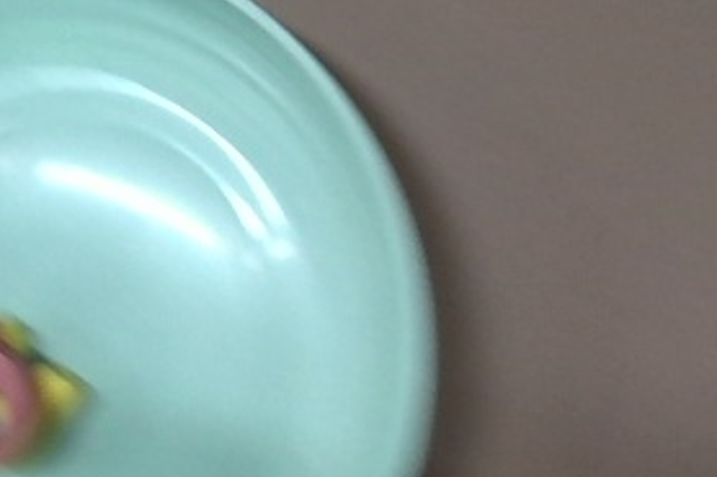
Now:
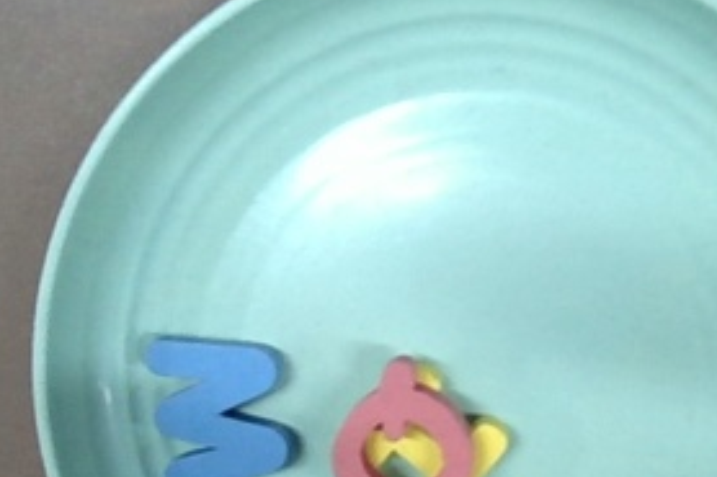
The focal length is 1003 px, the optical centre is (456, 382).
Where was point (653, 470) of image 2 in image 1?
[208, 441]
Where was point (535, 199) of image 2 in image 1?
[120, 179]
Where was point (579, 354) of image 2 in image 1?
[149, 324]
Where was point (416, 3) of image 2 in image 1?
out of view
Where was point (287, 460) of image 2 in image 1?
out of view
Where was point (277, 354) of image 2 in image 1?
out of view
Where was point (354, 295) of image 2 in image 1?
out of view
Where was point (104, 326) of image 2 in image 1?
out of view
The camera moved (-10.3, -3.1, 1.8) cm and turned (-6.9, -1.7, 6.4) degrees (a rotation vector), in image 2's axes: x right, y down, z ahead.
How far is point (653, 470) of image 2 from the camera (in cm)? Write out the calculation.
Same point in image 1: (208, 441)
Lens distortion: small
Corrected for the turn = (208, 441) rotated by (6.9, 1.7, -6.4) degrees = (241, 346)
Disparity in x = 241 - 653 = -412 px
Pixels from centre = 241 - 456 = -215 px
Depth = (focal length * move right - pixels from centre * move ahead) / disparity = (1003 * (-10.3) - (-215) * 1.8) / (-412) = (-10330.9 - (-387)) / (-412) = -9943.9 / (-412) = 24.1 cm
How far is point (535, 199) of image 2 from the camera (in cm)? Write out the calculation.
Same point in image 1: (120, 179)
Lens distortion: small
Corrected for the turn = (120, 179) rotated by (6.9, 1.7, -6.4) degrees = (116, 91)
Disparity in x = 116 - 535 = -419 px
Pixels from centre = 116 - 456 = -340 px
Depth = (focal length * move right - pixels from centre * move ahead) / disparity = (1003 * (-10.3) - (-340) * 1.8) / (-419) = (-10330.9 - (-612)) / (-419) = -9718.9 / (-419) = 23.2 cm
